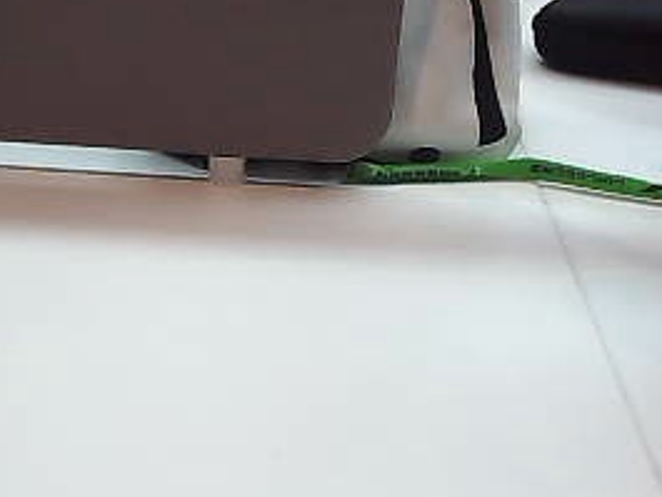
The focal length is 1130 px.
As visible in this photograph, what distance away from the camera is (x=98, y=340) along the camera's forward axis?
0.529m

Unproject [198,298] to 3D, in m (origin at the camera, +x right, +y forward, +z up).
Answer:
(-0.068, 0.581, -0.026)

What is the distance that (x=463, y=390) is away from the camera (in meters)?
0.516

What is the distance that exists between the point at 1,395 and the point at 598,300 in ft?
1.026

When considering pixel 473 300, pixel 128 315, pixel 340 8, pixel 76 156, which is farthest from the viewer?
pixel 76 156

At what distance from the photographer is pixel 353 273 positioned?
2.053 feet

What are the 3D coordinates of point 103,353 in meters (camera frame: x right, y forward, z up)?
(-0.105, 0.519, -0.049)

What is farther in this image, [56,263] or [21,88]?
[21,88]

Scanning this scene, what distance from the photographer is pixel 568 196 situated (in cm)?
76.2

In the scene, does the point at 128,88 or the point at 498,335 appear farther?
the point at 128,88

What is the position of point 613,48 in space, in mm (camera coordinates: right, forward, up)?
(247, 1058, 177)

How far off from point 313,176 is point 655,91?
0.399m

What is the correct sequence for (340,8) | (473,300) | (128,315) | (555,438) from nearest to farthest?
(555,438) < (128,315) < (473,300) < (340,8)

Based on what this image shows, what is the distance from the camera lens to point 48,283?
0.582 m

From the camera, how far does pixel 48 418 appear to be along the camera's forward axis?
462 millimetres

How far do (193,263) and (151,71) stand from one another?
5.94 inches

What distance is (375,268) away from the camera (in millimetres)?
632

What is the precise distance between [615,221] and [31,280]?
36.1cm

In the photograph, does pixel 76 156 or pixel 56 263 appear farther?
pixel 76 156

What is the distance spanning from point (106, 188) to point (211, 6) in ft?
0.440

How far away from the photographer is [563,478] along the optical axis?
1.506 feet

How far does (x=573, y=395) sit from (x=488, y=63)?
1.037 ft

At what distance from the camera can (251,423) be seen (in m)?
0.475
